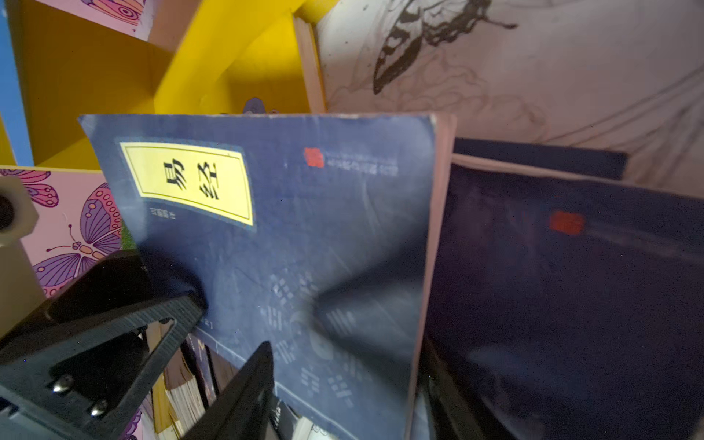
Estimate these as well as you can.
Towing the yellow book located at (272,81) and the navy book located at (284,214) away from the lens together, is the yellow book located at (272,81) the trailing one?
no

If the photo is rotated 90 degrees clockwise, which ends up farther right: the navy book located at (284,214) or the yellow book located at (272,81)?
the yellow book

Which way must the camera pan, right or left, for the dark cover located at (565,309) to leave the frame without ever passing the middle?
left

